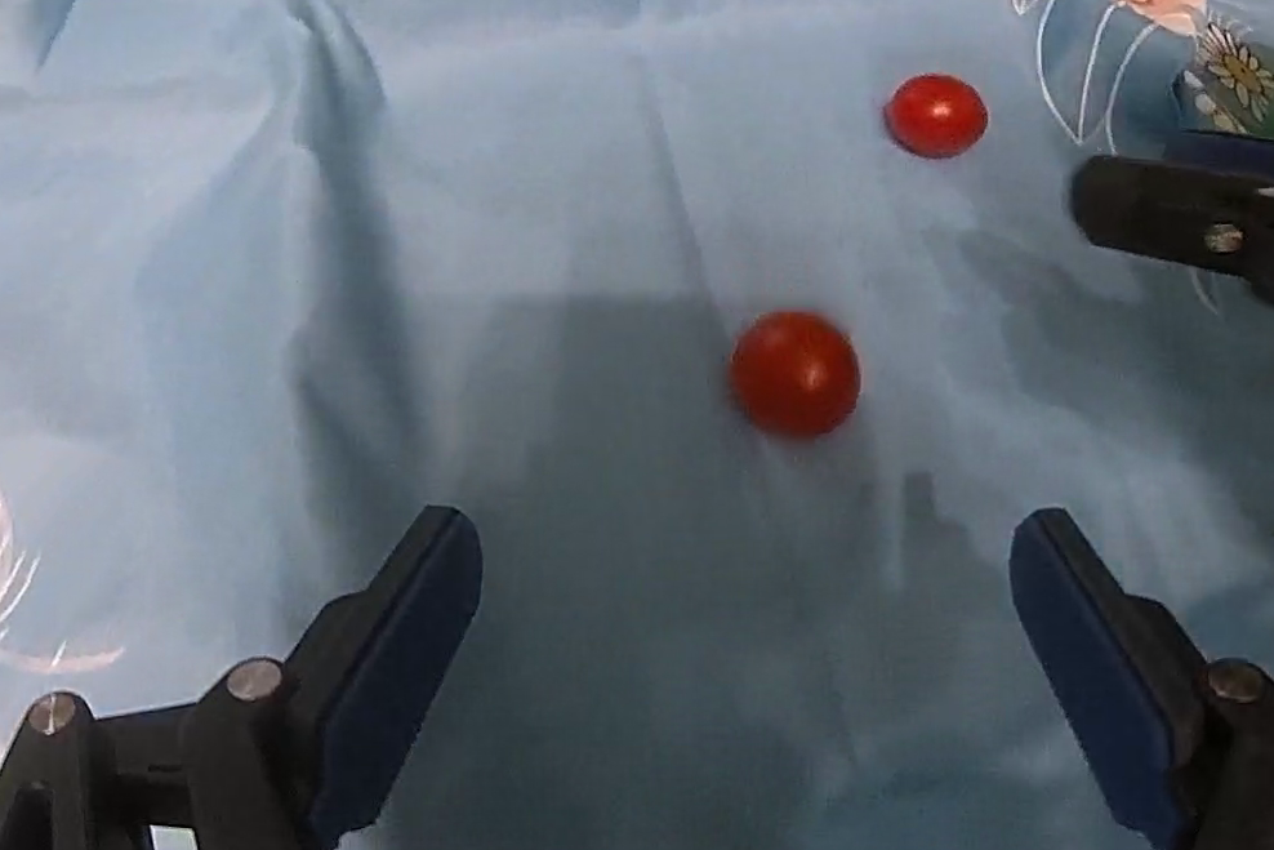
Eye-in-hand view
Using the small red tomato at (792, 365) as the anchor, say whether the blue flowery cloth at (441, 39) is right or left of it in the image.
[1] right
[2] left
2
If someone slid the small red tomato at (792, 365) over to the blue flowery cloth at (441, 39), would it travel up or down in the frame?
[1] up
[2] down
1
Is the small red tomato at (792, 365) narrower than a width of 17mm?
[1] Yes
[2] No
2
